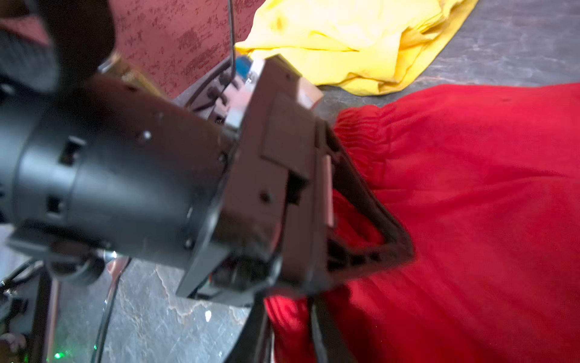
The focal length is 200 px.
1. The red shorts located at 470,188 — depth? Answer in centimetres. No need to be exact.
13 cm or so.
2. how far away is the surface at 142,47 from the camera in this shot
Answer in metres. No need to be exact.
It's about 0.36 m away.
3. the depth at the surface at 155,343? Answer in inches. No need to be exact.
7 in.
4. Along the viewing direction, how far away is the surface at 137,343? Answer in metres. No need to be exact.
Its depth is about 0.17 m.
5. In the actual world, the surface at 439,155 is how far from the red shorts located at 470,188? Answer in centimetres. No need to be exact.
It comes to 3 cm.
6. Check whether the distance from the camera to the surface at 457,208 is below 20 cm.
Yes
